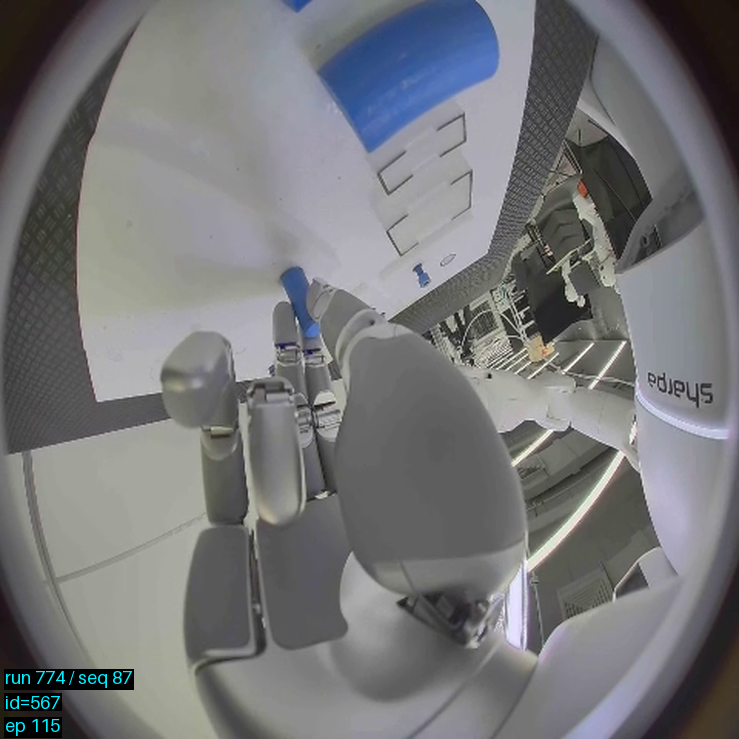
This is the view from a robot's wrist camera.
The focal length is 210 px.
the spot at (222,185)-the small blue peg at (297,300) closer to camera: the spot at (222,185)
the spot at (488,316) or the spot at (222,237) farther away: the spot at (488,316)
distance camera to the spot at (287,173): 78 millimetres
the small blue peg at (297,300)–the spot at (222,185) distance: 71 millimetres
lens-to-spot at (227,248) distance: 95 millimetres
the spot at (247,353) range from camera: 210 millimetres
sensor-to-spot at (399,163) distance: 92 millimetres
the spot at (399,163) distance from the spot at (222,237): 101 millimetres
